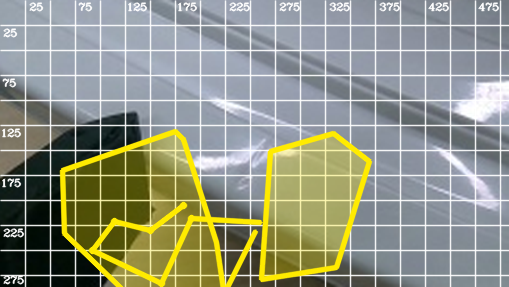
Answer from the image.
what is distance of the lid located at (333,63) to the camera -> 4.5 inches
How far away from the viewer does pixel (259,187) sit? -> 3.6 inches
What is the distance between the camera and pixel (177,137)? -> 3.9 inches
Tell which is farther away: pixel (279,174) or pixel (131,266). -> pixel (131,266)
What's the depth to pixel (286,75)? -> 4.6 inches
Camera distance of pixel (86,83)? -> 4.3 inches
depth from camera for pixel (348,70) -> 4.4 inches
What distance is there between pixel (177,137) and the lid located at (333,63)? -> 1.6 inches
